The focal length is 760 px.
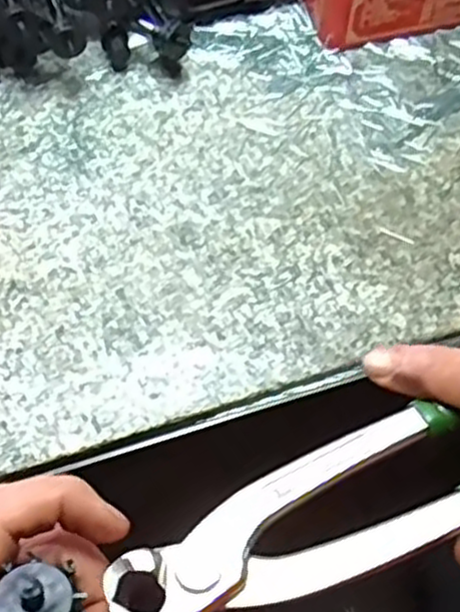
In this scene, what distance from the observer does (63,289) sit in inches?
15.62

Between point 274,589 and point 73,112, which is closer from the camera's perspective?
point 274,589

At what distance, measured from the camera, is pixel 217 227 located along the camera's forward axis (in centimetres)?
41.9

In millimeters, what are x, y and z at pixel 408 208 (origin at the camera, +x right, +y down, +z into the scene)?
(96, -52, 429)

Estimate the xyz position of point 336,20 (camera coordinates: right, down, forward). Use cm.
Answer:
(6.2, -17.1, 47.6)

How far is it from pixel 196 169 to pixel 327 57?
0.117 m

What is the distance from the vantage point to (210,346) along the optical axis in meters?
0.381

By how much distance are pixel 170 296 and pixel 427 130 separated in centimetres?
18.4

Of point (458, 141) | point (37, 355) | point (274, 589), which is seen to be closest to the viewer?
point (274, 589)

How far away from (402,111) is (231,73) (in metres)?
0.106

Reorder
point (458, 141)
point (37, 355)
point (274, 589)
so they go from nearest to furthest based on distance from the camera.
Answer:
point (274, 589)
point (37, 355)
point (458, 141)

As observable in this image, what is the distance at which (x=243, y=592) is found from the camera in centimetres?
20.3

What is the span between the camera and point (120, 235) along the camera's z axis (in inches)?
16.36

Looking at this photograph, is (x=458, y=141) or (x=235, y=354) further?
(x=458, y=141)

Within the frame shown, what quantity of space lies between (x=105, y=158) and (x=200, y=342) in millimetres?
134

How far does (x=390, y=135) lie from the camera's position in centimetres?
45.5

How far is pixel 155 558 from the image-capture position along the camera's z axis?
0.202 m

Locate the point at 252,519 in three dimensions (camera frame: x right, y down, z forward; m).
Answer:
(0.006, 0.059, 0.207)

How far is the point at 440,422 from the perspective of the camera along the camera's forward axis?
226 mm

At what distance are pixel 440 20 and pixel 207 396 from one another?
28.7 centimetres

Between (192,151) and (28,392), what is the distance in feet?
0.568

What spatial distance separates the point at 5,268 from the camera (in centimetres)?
40.2

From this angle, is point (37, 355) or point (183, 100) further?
point (183, 100)
